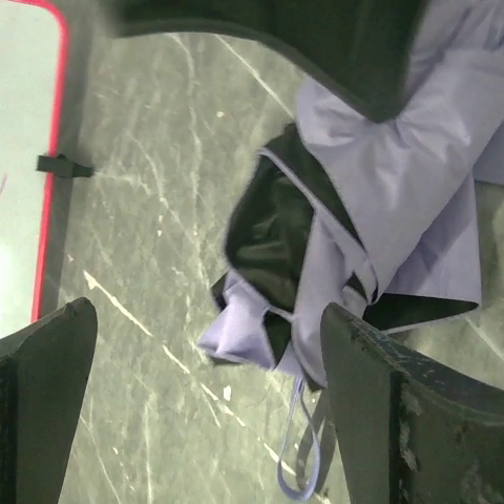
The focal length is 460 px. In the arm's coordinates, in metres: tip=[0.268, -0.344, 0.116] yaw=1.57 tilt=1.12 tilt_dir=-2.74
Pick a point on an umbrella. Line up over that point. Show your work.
Umbrella: at (353, 235)
Spot straight below the gripper: (288, 305)
Error right in the image: about 0.027 m
Error up in the image: about 0.028 m
Image right, in the arm's axes = (cos(yaw), sin(yaw)) = (cos(1.57), sin(1.57)) = (0.001, 1.000)
Image up, in the arm's axes = (-sin(yaw), cos(yaw)) = (-1.000, 0.001)
Move = error right * image right + error up * image up = 0.027 * (0.001, 1.000) + 0.028 * (-1.000, 0.001) = (-0.028, 0.027) m
Goal = tip + move = (0.268, -0.344) + (-0.028, 0.027) = (0.240, -0.317) m
Distance to move = sqrt((-0.028)^2 + 0.027^2) = 0.039 m
Lined up already (within 0.02 m)? 0.039 >= 0.02, so no
